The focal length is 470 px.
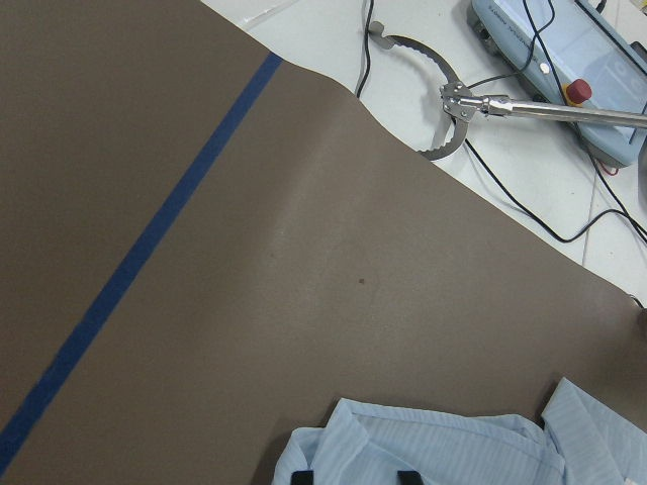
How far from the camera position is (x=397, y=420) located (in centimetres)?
27.5

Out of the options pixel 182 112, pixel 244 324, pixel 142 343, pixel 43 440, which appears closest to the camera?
pixel 43 440

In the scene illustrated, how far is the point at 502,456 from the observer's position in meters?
0.296

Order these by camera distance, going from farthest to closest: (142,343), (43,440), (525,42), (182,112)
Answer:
(525,42) > (182,112) > (142,343) > (43,440)

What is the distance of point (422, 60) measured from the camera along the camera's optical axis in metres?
0.543

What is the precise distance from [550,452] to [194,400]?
233mm

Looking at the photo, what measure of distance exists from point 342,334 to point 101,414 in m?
0.132

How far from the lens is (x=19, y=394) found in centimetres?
20.5

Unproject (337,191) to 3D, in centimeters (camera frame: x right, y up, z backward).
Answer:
(0.9, 3.5, -30.9)

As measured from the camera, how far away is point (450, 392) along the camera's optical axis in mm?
296

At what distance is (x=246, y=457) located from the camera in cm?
23.5

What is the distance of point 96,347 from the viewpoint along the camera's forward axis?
0.734ft

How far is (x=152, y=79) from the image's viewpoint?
28.0cm

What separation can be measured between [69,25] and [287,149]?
0.470ft

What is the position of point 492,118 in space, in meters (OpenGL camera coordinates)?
(0.202, 0.152, -0.564)

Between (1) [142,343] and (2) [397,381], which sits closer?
(1) [142,343]

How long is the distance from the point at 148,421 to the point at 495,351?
0.737ft

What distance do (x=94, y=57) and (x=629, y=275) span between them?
0.614 meters

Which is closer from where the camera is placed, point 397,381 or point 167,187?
point 167,187

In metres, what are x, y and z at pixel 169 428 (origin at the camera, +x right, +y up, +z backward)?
(-0.074, -0.088, -0.225)

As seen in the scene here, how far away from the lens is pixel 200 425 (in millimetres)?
231

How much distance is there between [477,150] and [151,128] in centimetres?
38.4

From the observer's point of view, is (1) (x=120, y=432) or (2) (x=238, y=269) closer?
(1) (x=120, y=432)
